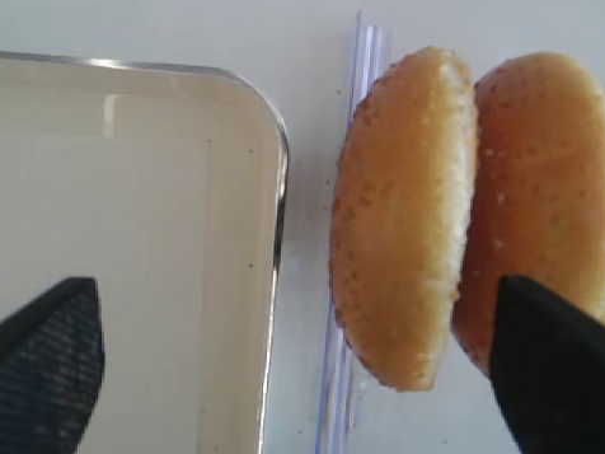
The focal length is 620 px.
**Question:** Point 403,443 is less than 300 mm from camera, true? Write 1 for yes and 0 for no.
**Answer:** 1

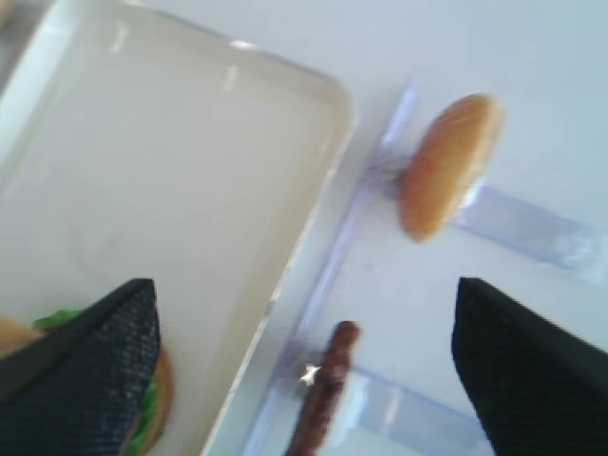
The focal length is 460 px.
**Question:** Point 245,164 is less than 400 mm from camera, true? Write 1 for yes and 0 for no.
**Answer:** 1

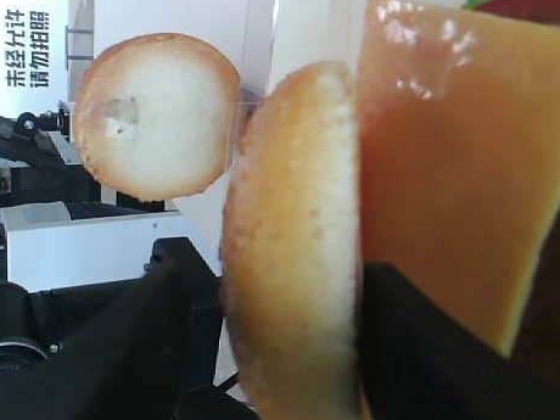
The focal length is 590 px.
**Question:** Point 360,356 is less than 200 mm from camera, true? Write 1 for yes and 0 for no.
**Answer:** 1

